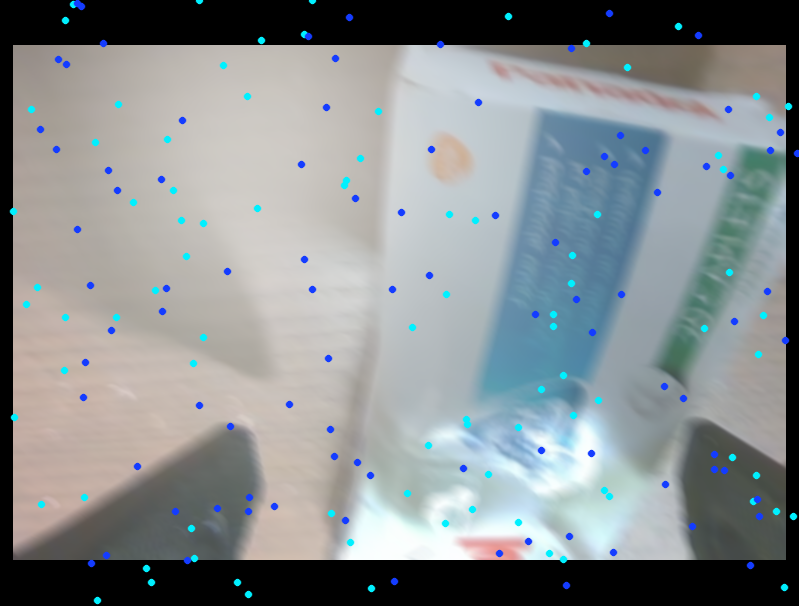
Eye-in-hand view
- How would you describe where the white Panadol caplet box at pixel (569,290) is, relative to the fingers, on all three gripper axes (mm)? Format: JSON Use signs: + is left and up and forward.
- {"left_mm": -15, "up_mm": 39, "forward_mm": -13}
